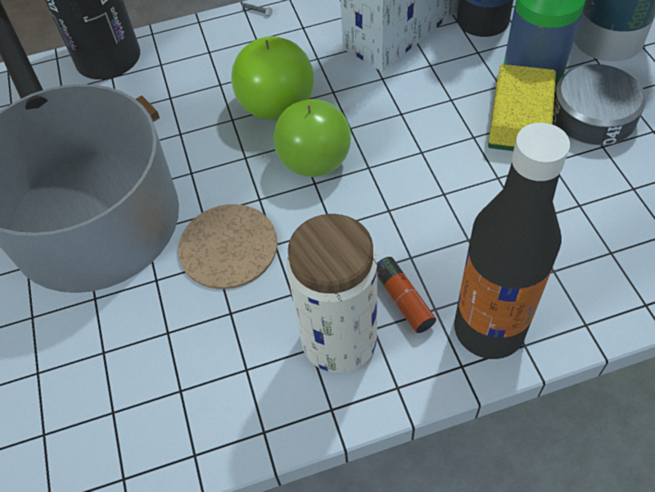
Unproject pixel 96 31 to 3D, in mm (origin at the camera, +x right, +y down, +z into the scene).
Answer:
(-242, -224, 745)

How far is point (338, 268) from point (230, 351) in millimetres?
174

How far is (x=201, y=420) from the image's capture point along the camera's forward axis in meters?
0.57

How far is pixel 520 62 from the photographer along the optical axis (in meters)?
0.73

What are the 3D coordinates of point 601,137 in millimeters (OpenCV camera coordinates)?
(265, -105, 689)

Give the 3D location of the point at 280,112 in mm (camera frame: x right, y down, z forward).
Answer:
(-47, -133, 710)

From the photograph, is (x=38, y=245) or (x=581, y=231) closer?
(x=38, y=245)

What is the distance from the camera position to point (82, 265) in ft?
1.99

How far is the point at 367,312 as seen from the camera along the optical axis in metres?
0.52

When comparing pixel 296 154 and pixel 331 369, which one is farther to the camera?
pixel 296 154

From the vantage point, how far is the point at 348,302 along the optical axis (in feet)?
1.59

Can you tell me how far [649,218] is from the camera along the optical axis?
65.2cm

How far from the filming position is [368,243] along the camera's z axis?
0.48 metres

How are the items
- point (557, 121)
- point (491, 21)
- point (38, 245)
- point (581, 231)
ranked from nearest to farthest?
1. point (38, 245)
2. point (581, 231)
3. point (557, 121)
4. point (491, 21)

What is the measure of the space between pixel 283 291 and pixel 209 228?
0.327 feet

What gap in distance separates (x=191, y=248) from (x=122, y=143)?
143 mm

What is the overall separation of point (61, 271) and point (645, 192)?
1.757ft

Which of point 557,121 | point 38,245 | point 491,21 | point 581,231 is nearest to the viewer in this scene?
point 38,245

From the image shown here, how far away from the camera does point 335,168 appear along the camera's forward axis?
68.0cm

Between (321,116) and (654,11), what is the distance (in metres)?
0.37

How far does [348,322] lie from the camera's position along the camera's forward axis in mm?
510

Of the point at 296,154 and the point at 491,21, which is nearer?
the point at 296,154

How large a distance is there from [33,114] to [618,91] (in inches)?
22.08
